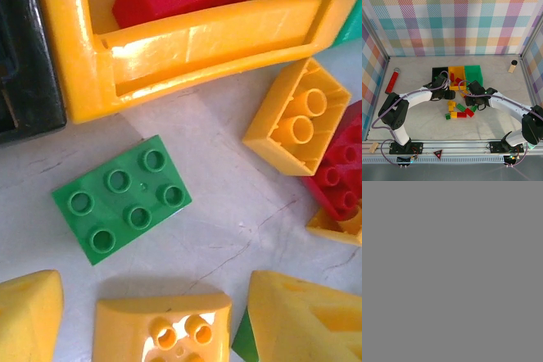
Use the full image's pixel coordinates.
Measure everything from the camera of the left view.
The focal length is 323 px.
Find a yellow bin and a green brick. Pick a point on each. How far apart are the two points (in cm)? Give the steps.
Yellow bin: at (207, 42), depth ≈ 11.3 cm
Green brick: at (121, 199), depth ≈ 12.4 cm
Difference in the image plane ≈ 6.4 cm
Depth difference = 12.4 − 11.3 = 1.1 cm
Distance = √(difference in the image plane² + depth difference²) = √(6.4² + 1.1²) = 6.5 cm
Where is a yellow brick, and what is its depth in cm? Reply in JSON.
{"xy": [162, 323], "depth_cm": 12.5}
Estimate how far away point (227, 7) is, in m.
0.11
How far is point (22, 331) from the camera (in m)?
0.07
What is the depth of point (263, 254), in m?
0.17
